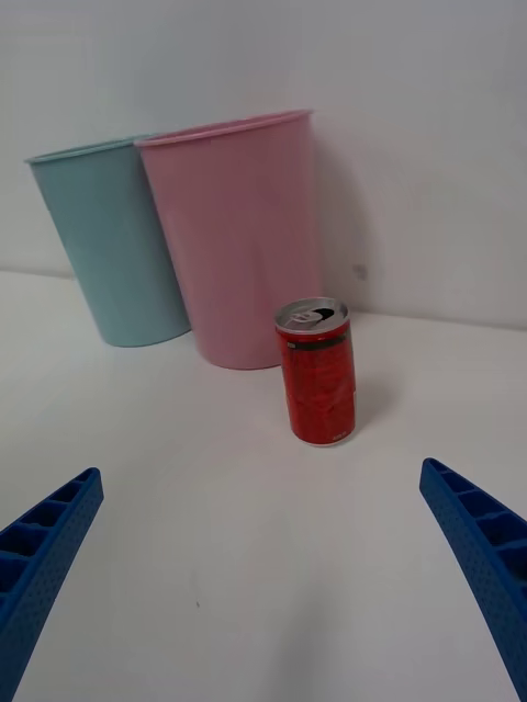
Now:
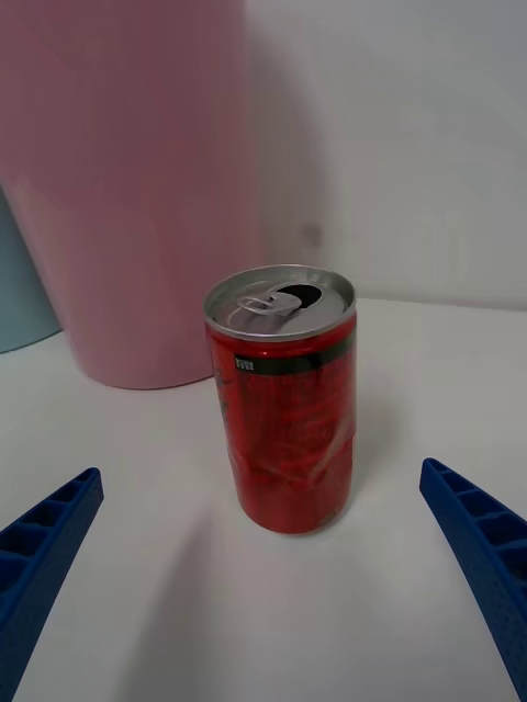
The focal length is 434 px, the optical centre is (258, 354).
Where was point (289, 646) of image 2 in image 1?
[308, 489]
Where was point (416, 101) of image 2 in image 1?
[428, 186]
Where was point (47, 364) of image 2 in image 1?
[180, 352]
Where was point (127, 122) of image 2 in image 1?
[242, 216]
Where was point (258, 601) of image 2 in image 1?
[295, 472]
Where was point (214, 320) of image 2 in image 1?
[278, 324]
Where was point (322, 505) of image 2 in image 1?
[334, 427]
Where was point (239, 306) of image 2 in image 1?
[291, 318]
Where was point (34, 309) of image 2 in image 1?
[173, 317]
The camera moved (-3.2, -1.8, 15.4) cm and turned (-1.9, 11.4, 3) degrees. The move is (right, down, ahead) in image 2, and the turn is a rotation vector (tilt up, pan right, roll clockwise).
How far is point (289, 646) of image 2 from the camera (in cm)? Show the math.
In image 1: (308, 489)
Lens distortion: too large to triangulate
Estimated depth ~ 14.9 cm
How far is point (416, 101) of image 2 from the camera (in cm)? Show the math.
In image 1: (428, 186)
Lens distortion: small
Corrected for the turn = (428, 186) rotated by (1.9, -11.4, -3) degrees = (327, 173)
Parallax in x = 327 - 416 = -89 px
Pixels from centre = 327 - 258 = 69 px
Depth = (focal length * move right - pixels from centre * move ahead) / parallax = (434 * (-3.2) - 69 * 15.4) / (-89) = (-1388.8 - 1062.6) / (-89) = -2451.4 / (-89) = 27.5 cm
